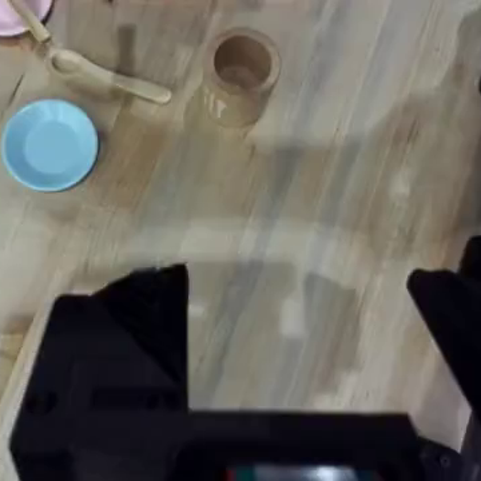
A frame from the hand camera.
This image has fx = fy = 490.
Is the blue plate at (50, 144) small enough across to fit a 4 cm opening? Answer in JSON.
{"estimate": false}
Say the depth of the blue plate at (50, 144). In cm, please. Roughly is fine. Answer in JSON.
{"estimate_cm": 41}
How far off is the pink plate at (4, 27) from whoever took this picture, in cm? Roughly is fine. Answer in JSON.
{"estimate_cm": 42}
